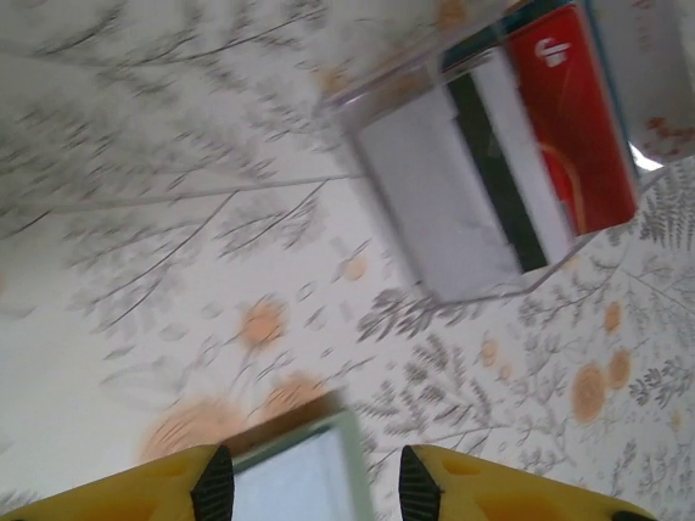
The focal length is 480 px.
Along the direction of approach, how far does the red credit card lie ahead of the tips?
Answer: about 12.5 cm
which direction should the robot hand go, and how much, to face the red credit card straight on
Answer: right by 9.4 cm / up by 6.3 cm
